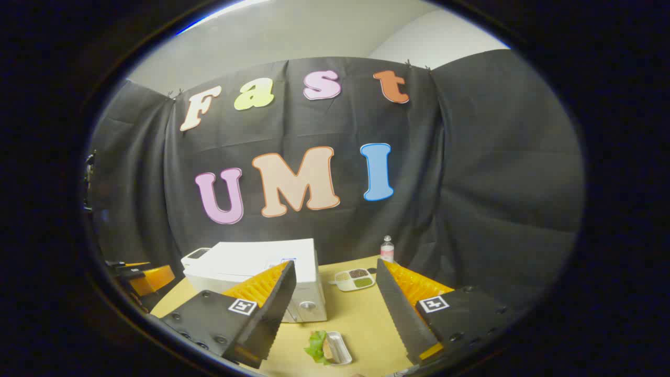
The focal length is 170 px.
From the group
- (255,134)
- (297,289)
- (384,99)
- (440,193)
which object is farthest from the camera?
(440,193)

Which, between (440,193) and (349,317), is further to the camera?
(440,193)

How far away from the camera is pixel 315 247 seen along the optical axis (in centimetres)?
78.7

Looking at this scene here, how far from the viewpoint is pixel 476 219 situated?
61.4cm

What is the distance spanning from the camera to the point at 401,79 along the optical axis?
77.4 cm

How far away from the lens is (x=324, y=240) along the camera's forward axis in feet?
2.597

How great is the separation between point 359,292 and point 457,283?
0.685 meters

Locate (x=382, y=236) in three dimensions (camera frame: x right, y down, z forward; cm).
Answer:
(24.9, 26.1, 84.2)

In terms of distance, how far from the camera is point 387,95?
767 mm

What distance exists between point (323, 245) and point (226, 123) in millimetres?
846

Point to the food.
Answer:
[327,346]

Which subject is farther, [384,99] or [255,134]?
[384,99]

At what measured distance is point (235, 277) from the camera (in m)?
0.347

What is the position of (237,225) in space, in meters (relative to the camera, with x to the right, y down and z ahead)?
(-0.475, 0.179, 0.707)

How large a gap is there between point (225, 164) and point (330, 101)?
2.023 feet

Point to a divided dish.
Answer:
(354, 278)

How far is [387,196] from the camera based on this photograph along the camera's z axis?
0.828m

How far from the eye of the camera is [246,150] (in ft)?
2.204

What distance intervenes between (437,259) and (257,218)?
1.103 metres
